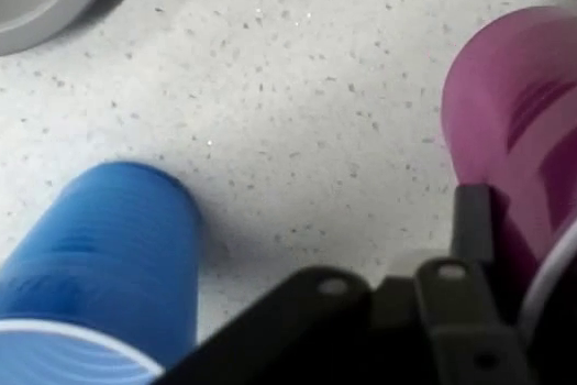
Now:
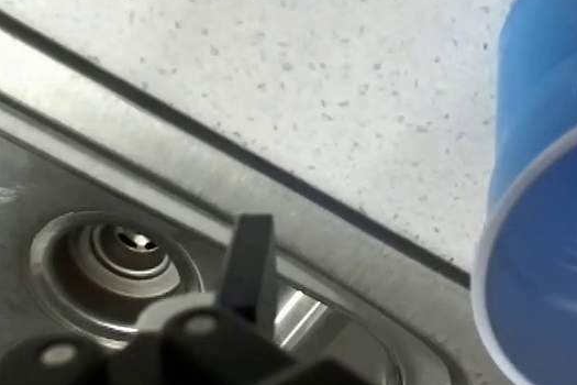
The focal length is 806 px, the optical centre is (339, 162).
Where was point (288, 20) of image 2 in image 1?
out of view
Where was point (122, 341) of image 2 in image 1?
out of view
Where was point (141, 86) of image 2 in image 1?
out of view
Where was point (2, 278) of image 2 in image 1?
out of view
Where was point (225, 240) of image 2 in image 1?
out of view
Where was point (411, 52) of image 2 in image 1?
out of view
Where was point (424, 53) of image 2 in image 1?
out of view
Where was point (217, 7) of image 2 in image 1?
out of view
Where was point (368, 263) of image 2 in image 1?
out of view
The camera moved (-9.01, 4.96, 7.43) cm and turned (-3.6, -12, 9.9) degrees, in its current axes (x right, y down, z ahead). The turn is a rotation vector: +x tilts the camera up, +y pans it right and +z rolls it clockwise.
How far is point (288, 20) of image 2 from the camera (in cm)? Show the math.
Match in image 1: out of view, so can't triangulate
Depth by eye: about 26.3 cm
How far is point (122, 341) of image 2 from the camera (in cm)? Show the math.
Match in image 1: out of view, so can't triangulate
Depth by eye: about 51.7 cm
